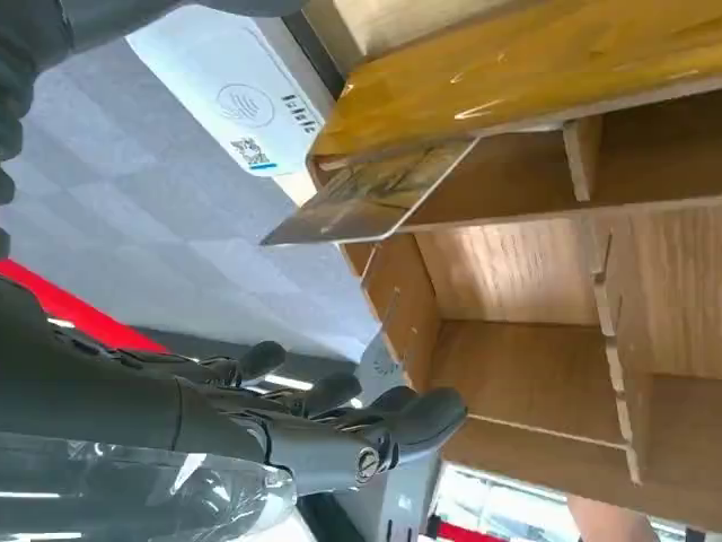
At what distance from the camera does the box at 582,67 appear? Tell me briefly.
0.141 metres from the camera.
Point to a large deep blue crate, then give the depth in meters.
I can't see the large deep blue crate here.
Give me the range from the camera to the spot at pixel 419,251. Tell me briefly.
Somewhere near 0.261 metres.
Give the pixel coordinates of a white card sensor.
237,96
